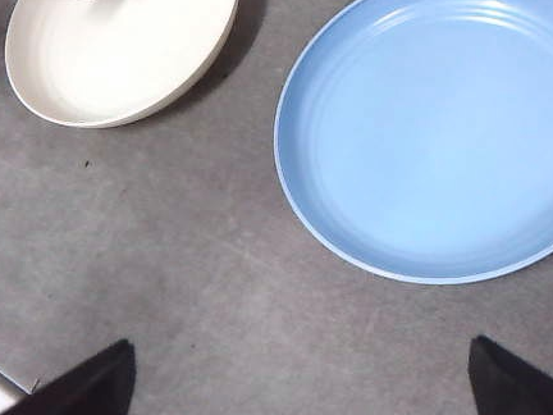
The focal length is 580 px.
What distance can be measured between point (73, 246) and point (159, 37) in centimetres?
16.9

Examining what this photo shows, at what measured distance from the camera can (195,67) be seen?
0.40 meters

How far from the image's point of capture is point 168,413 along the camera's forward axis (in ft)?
1.14

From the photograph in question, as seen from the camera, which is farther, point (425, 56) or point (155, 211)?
point (155, 211)

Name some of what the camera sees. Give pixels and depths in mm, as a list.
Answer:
- white plate (126, 23): 467 mm
- blue plate (457, 124): 345 mm

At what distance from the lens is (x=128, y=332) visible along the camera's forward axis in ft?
1.23

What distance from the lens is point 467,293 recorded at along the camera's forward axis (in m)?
0.31

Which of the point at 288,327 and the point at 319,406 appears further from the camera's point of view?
the point at 288,327

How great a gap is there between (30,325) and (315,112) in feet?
0.80

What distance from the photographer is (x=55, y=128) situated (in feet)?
1.51

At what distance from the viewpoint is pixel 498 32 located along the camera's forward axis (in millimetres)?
355

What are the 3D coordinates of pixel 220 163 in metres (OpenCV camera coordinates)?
(-0.038, -0.030, 0.398)

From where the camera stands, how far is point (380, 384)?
0.31m

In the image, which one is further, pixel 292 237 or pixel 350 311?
pixel 292 237

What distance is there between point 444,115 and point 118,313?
0.24 m

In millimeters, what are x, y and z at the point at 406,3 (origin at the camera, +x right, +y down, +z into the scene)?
(84, -132, 374)

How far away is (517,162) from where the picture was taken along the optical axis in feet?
1.06

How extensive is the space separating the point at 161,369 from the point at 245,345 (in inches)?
2.21
